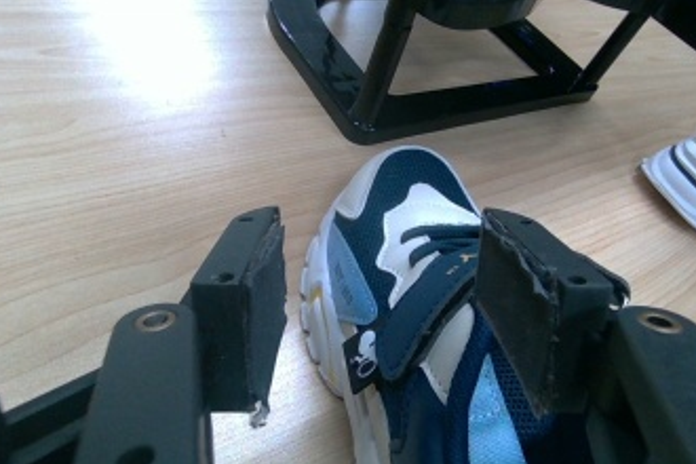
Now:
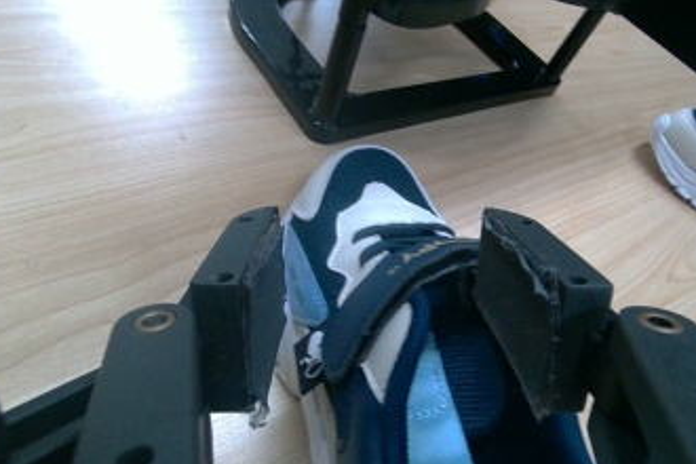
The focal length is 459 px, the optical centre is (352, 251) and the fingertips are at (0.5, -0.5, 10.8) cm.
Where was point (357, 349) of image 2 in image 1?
[416, 348]
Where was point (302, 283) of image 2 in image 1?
[350, 282]
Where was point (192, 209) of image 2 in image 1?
[235, 206]
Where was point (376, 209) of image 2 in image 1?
[422, 210]
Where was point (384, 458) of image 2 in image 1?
[446, 459]
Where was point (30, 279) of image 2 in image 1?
[78, 270]
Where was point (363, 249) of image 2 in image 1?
[413, 250]
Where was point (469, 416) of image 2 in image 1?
[522, 421]
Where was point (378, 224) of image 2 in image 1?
[426, 225]
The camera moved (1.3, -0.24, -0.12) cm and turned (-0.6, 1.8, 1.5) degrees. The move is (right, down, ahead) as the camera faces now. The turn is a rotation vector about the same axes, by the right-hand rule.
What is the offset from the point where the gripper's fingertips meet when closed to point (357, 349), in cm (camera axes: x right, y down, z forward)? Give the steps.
Same point in image 1: (416, 348)
Lens distortion: small
Without the rotation = (416, 348) rotated by (0.6, -1.8, -1.5) degrees = (404, 341)
Disparity in x = 404 - 357 = 47 px
Pixels from centre = 404 - 352 = 52 px
Depth = (focal length * move right - pixels from centre * move ahead) / disparity = (459 * 1.3 - 52 * (-0.12)) / 47 = (596.7 - (-6.24)) / 47 = 602.94 / 47 = 12.8 cm
Right of the camera = (x - centre x) * depth / focal length = (357 - 352) * 12.8 / 459 = 0.1 cm
Down from the camera = (y - centre y) * depth / focal length = (349 - 251) * 12.8 / 459 = 2.7 cm
Offset = (right, down, depth) - fingertips = (0.1, 2.7, 12.8) - (0.5, -0.5, 10.8) = (-0.4, 3.2, 2.0) cm
Between the fingers? no
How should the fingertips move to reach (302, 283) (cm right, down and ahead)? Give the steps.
Same point in image 1: (350, 282)
Lens distortion: small
Without the rotation = (350, 282) rotated by (0.6, -1.8, -1.5) degrees = (336, 277)
Disparity in x = 336 - 302 = 34 px
Pixels from centre = 336 - 352 = -16 px
Depth = (focal length * move right - pixels from centre * move ahead) / disparity = (459 * 1.3 - (-16) * (-0.12)) / 34 = (596.7 - 1.92) / 34 = 594.78 / 34 = 17.5 cm
Right of the camera = (x - centre x) * depth / focal length = (302 - 352) * 17.5 / 459 = -1.9 cm
Down from the camera = (y - centre y) * depth / focal length = (283 - 251) * 17.5 / 459 = 1.2 cm
Offset = (right, down, depth) - fingertips = (-1.9, 1.2, 17.5) - (0.5, -0.5, 10.8) = (-2.4, 1.7, 6.7) cm
Between the fingers? no
